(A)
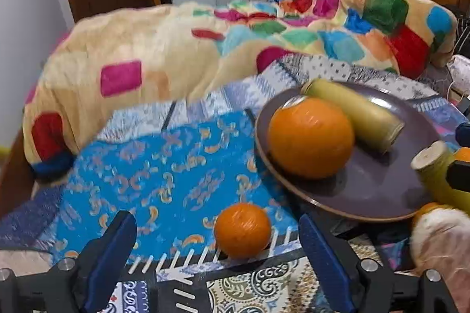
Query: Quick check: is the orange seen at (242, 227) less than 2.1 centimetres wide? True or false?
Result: false
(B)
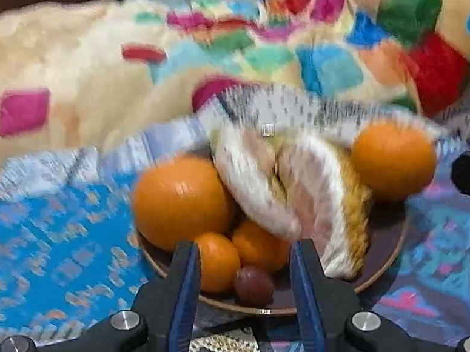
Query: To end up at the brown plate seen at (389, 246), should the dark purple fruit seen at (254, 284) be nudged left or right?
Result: right
